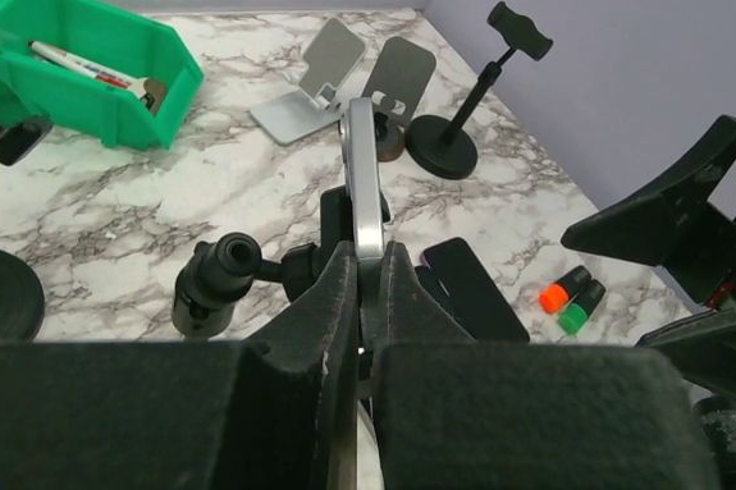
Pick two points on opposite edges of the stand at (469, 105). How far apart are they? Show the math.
Actual span ≈ 22.9 cm
Endpoints: (426, 170), (528, 18)
Span in pixels = √((528 − 426)² + (170 − 18)²) = 183 px
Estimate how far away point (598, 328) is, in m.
0.62
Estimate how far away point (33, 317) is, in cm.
36.9
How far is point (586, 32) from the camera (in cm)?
77.2
